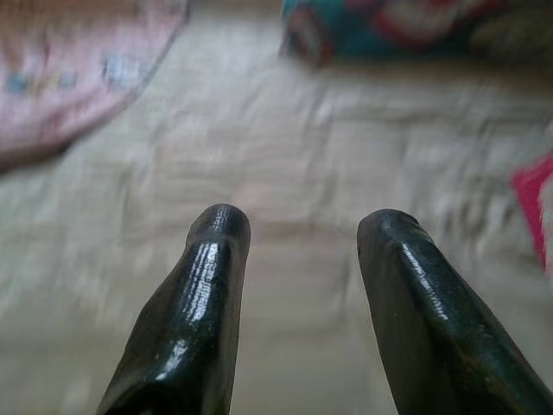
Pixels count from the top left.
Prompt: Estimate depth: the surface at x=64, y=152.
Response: About 510 mm.

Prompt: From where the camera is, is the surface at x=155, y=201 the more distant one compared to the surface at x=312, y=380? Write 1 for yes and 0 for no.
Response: 1

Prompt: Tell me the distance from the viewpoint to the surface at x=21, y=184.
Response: 449 mm from the camera.

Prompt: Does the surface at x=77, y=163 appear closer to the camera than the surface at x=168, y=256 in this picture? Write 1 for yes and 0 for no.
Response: 0

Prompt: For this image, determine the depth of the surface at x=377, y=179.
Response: Somewhere near 498 mm.

